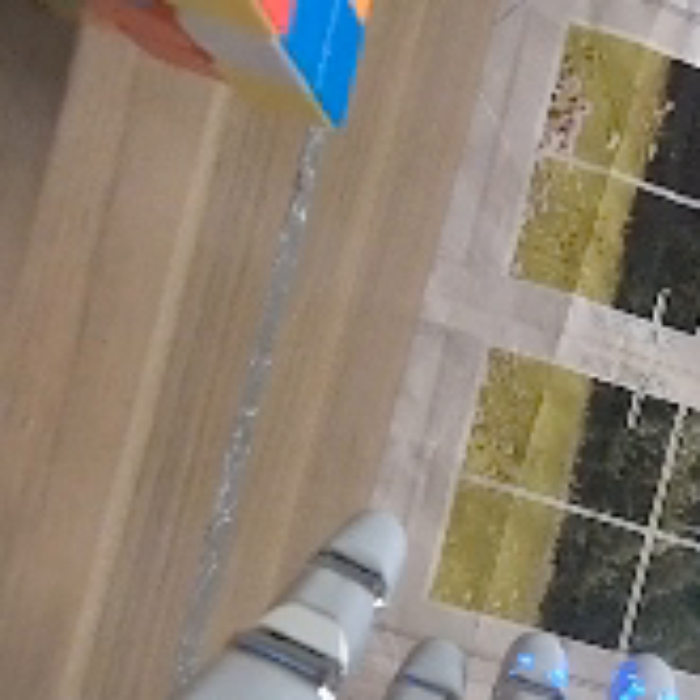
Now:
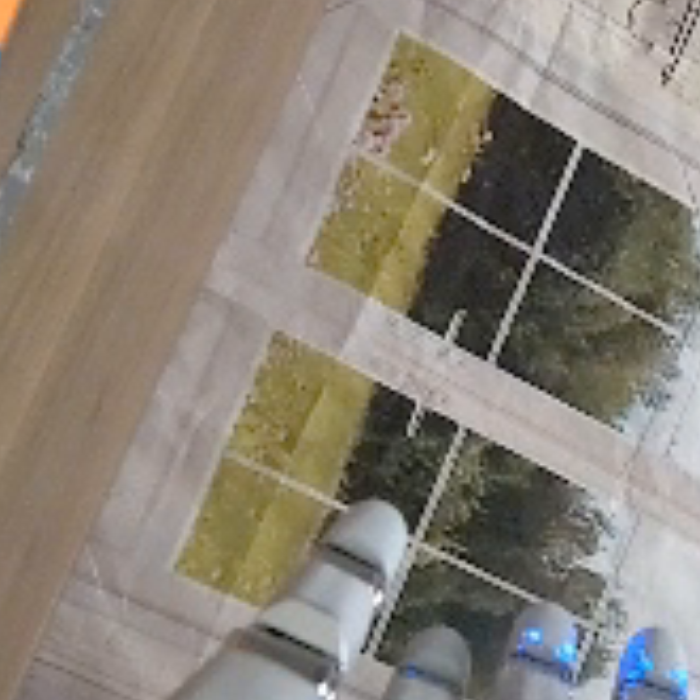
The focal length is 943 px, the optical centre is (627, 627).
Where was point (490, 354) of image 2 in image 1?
[698, 327]
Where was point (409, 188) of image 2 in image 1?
[598, 178]
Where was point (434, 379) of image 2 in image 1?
[647, 364]
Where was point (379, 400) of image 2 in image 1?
[598, 397]
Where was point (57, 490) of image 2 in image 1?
[328, 534]
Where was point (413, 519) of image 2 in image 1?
[645, 509]
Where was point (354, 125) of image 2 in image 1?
[537, 128]
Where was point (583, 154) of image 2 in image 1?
out of view
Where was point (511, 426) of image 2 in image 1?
out of view
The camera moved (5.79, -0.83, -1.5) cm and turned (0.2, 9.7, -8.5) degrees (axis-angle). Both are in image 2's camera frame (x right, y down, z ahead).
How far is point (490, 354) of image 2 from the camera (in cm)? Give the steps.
In image 1: (698, 327)
Lens distortion: small, but non-square pixels can throw off triangulation
Estimated depth: about 60.8 cm
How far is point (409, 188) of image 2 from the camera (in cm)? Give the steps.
In image 1: (598, 178)
Lens distortion: small, but non-square pixels can throw off triangulation
Estimated depth: about 58.8 cm
